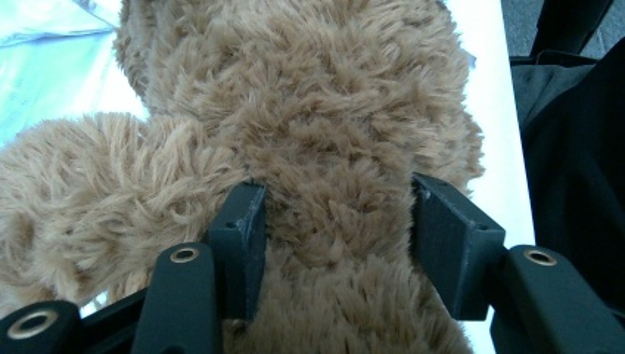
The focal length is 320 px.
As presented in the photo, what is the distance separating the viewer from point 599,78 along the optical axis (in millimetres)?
262

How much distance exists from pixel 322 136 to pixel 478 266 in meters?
0.054

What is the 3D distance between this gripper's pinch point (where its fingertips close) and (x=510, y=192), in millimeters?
116

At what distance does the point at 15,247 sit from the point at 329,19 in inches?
4.48

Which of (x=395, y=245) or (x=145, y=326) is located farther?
(x=395, y=245)

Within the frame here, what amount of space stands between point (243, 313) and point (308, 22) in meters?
0.085

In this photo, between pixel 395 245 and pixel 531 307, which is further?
pixel 395 245

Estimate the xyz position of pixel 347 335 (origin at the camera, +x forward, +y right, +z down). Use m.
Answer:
(0.084, 0.009, 0.042)

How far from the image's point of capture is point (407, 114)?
0.330ft

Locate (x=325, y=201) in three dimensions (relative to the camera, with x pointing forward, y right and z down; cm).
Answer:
(9.4, 0.4, 0.7)

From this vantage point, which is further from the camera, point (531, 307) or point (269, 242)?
point (269, 242)

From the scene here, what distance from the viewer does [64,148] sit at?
0.313 feet

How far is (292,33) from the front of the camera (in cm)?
9.8

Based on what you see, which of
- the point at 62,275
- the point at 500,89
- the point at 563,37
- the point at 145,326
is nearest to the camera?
the point at 145,326

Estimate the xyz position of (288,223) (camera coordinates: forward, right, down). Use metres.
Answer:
(0.095, -0.007, 0.014)

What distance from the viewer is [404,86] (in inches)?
3.98

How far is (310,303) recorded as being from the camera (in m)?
0.088

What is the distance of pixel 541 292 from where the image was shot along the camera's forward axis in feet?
0.183

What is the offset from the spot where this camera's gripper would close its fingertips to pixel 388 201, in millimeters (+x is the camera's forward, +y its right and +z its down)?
(-17, 13, 0)

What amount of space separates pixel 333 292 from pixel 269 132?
5.0 cm

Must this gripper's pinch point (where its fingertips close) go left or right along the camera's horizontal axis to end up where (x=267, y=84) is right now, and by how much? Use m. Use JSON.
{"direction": "left", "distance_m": 0.023}

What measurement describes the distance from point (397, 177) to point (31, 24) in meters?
0.361

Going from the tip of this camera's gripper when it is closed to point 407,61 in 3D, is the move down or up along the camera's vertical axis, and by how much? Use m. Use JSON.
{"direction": "up", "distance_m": 0.044}

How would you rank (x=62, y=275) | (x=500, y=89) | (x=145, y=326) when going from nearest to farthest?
(x=145, y=326) < (x=62, y=275) < (x=500, y=89)

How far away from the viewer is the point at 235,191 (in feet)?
0.299

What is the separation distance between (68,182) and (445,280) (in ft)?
0.353

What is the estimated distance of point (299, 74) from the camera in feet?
0.321
